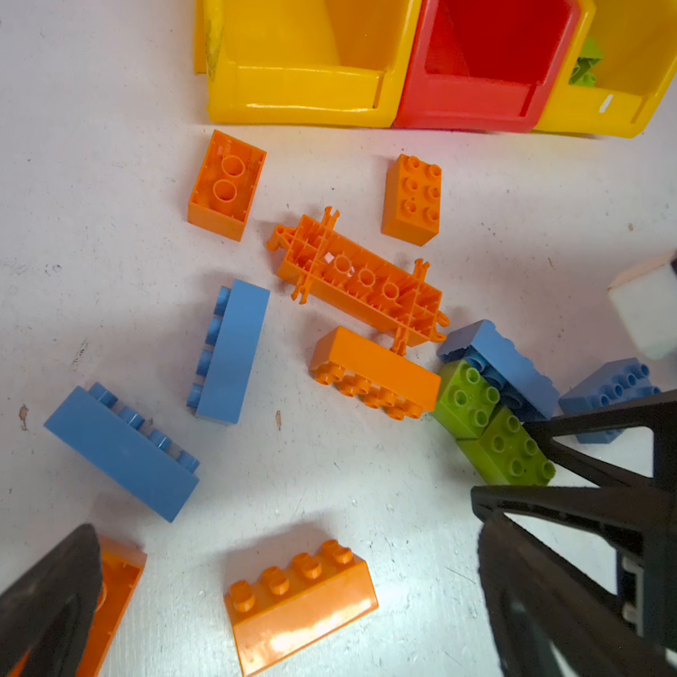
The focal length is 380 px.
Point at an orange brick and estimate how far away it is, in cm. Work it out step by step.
Location: (299, 604)
Edge pixels: (233, 635), (369, 572)
Span in the image = √((369 - 233)² + (635 - 572)²) = 150 px
Actual span ≈ 6.3 cm
Depth = focal length × actual span / span in the image = 380 × 6.3 / 150 = 16.0 cm
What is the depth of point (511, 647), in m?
0.079
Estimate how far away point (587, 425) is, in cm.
20.9
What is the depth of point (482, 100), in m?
0.260
